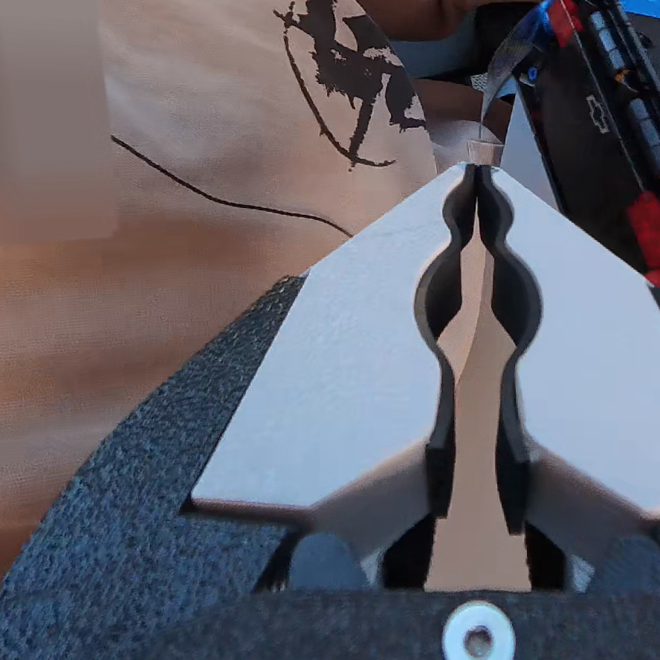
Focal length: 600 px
Prompt: Give the depth of point [221, 432] relative to the camera. Measure in centimeters.
Response: 8.0

Prompt: How far from point [310, 279] is point [562, 543]? Measure in centimeters.
Response: 5.3

Prompt: Camera-to-point [265, 525] range? Measure in centimeters.
Response: 7.1

Prompt: Depth to point [338, 149], please. Measure in centimeters.
Response: 35.5

Prompt: Depth of point [176, 38] from the viewer? Measure in centimeters.
Response: 31.6

Prompt: Work out how far point [254, 536] is from the camera's viewpoint. Measure in centimeters.
Response: 7.0

Prompt: Point [310, 279] — depth? Measure in centimeters.
Response: 10.0

Prompt: the depth at point [562, 543]? Measure in centimeters.
Response: 7.6

